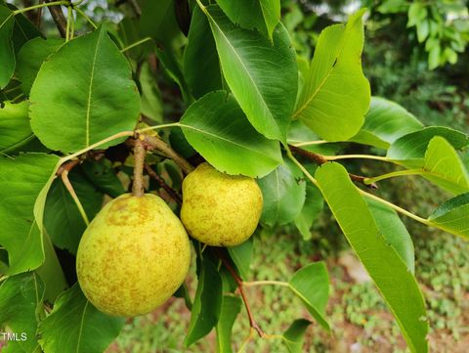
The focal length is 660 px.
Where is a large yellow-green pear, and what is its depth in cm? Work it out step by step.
Position in the image: (133, 255)
Opposite edges: (105, 312), (160, 198)
Size in the image = sqrt((160 - 105)**2 + (312 - 198)**2) = 127 px
True size ~ 7.1 cm
Depth = focal length * true size / size in the image = 660 * 7.1 / 127 = 36.9 cm
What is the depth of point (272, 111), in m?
0.39
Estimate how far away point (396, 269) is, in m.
0.34
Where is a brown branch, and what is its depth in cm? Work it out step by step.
Position in the image: (241, 292)
Opposite edges: (220, 250), (261, 337)
Size in the image = sqrt((261 - 220)**2 + (337 - 250)**2) = 96 px
True size ~ 7.0 cm
Depth = focal length * true size / size in the image = 660 * 7.0 / 96 = 48.1 cm
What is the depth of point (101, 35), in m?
0.37
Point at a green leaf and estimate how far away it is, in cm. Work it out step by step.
Position in the image: (257, 72)
Opposite edges: (217, 6), (285, 139)
Size in the image = sqrt((285 - 217)**2 + (139 - 6)**2) = 149 px
True size ~ 8.9 cm
Depth = focal length * true size / size in the image = 660 * 8.9 / 149 = 39.4 cm
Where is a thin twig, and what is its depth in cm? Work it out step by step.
Position in the image: (324, 160)
Opposite edges: (288, 145), (377, 188)
Size in the image = sqrt((377 - 288)**2 + (188 - 145)**2) = 99 px
True size ~ 6.6 cm
Depth = focal length * true size / size in the image = 660 * 6.6 / 99 = 44.0 cm
